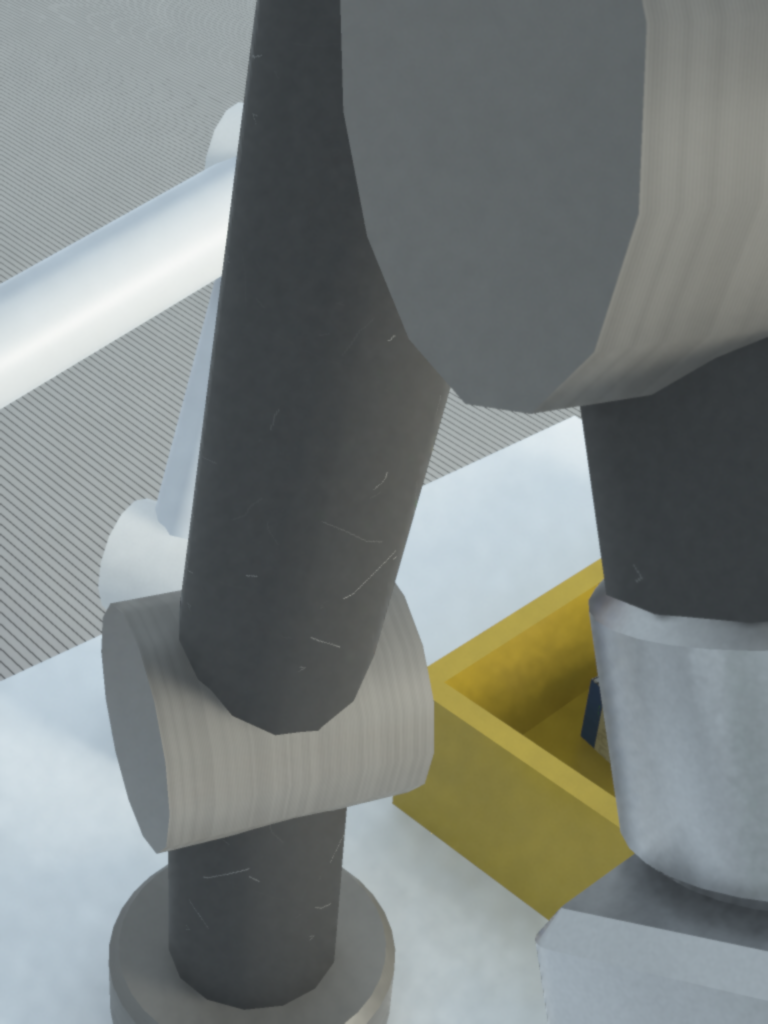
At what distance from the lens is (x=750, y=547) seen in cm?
20.2

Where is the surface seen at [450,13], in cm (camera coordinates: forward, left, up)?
(20.2, -0.8, 6.2)

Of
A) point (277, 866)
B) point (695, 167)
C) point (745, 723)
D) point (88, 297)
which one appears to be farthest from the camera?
point (88, 297)

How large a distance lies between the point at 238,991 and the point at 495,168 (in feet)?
1.525

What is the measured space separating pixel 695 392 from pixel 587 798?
1.558ft

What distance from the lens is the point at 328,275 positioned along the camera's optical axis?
0.378 metres

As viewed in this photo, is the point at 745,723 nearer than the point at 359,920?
Yes

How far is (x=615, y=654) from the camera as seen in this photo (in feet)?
0.729

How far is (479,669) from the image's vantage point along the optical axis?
728 millimetres

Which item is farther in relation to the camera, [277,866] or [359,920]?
[359,920]

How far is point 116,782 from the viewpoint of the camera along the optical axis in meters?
0.748

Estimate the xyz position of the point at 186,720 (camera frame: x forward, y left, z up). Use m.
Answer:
(0.511, 0.062, -0.066)

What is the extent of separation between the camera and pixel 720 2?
6.51 inches

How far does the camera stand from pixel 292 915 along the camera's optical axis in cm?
58.2

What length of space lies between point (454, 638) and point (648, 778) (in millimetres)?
633

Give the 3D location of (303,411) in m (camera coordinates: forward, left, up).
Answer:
(0.411, 0.021, 0.026)

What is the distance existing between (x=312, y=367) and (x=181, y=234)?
282 millimetres

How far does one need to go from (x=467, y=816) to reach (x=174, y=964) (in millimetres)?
154

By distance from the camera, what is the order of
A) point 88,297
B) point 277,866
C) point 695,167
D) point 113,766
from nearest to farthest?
1. point 695,167
2. point 277,866
3. point 88,297
4. point 113,766

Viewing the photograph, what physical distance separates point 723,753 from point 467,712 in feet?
1.602

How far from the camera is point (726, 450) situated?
20.0 centimetres

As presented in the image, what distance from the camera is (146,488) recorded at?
2.192 metres
